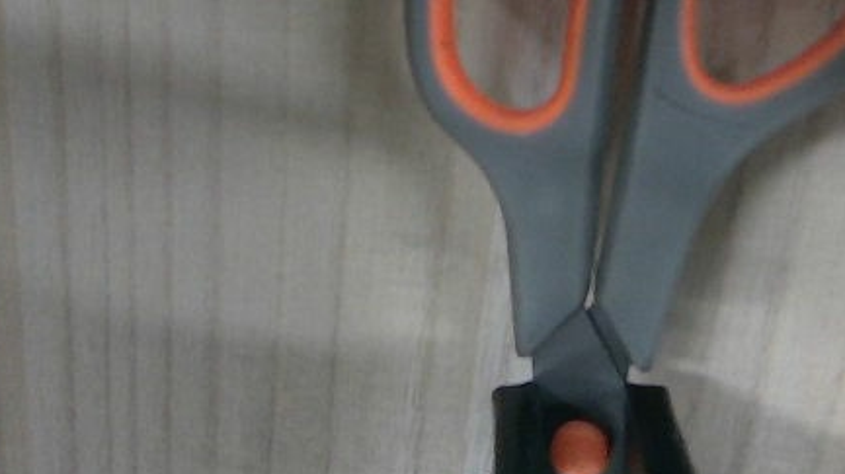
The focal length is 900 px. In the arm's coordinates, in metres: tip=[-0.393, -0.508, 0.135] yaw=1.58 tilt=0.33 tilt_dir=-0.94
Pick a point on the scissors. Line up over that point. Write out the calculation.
Scissors: pixel (590, 299)
Going straight down, the gripper lands at: (581, 449)
Gap right in the picture ≈ 0.002 m
Gap up in the picture ≈ 0.032 m
Picture right, in the arm's axes = (cos(yaw), sin(yaw)) = (cos(1.58), sin(1.58)) = (-0.009, 1.000)
Picture up, in the arm's axes = (-sin(yaw), cos(yaw)) = (-1.000, -0.009)
Move = gap right × picture right + gap up × picture up = 0.002 × (-0.009, 1.000) + 0.032 × (-1.000, -0.009) = (-0.032, 0.002) m
Goal = tip + move = (-0.393, -0.508) + (-0.032, 0.002) = (-0.425, -0.506) m
Distance to move = √((-0.032)² + 0.002²) = 0.032 m
Lined up to begin with (within 0.02 m)? 0.032 ≥ 0.02, so no
